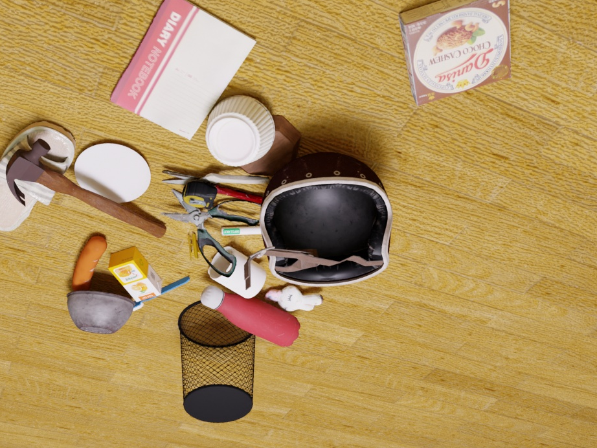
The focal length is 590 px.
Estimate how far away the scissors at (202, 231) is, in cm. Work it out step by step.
Opposite edges: (172, 190), (257, 225)
Physical size parallel to the image plane ≈ 17.3 cm
Apparent size = √((257 - 172)² + (225 - 190)²) = 92 px
Depth = focal length × physical size / apparent size = 590 × 17.3 / 92 = 110.9 cm
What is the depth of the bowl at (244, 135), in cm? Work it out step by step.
Opposite edges: (239, 95), (239, 166)
Physical size parallel to the image plane ≈ 11.5 cm
Apparent size = 166 - 95 = 71 px
Depth = focal length × physical size / apparent size = 590 × 11.5 / 71 = 95.6 cm
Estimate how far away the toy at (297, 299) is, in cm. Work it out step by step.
Opposite edges: (268, 290), (314, 307)
Physical size parallel to the image plane ≈ 10.6 cm
Apparent size = √((314 - 268)² + (307 - 290)²) = 49 px
Depth = focal length × physical size / apparent size = 590 × 10.6 / 49 = 127.6 cm
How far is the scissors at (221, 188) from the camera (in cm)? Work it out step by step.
Opposite edges: (163, 180), (262, 200)
Physical size parallel to the image plane ≈ 18.3 cm
Apparent size = √((262 - 163)² + (200 - 180)²) = 101 px
Depth = focal length × physical size / apparent size = 590 × 18.3 / 101 = 106.9 cm
